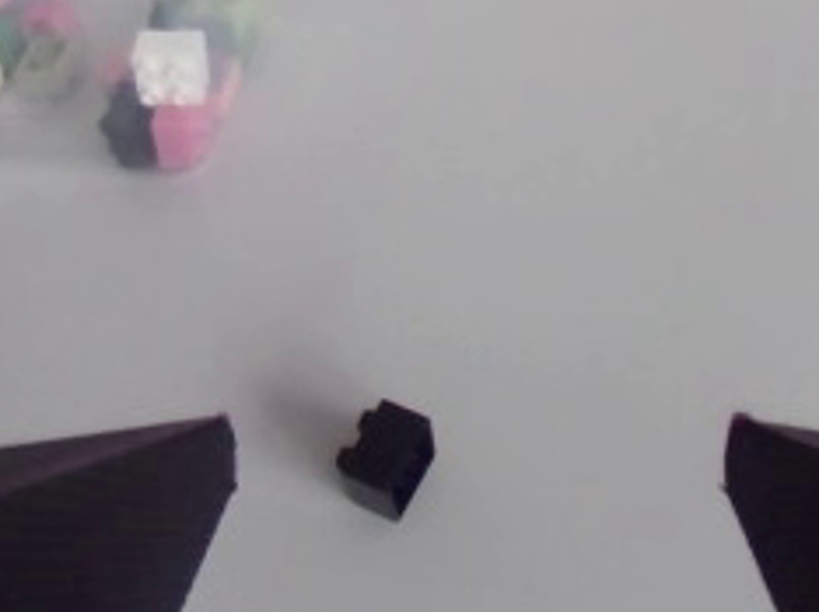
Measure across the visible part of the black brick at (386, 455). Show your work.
Physical span ≈ 3.7 cm
Edges: (361, 501), (412, 409)
Apparent span = sqrt((412 - 361)^2 + (501 - 409)^2) = 105 px
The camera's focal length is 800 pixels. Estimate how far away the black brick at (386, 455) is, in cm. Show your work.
Distance from the camera = focal length * physical span / apparent span = 800 * 3.7 / 105 = 28.2 cm
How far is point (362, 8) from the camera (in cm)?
46.3
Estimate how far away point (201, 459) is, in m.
0.091
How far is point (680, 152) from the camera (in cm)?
38.9
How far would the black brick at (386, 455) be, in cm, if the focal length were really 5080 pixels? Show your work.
Distance from the camera = focal length * physical span / apparent span = 5080 * 3.7 / 105 = 179.0 cm
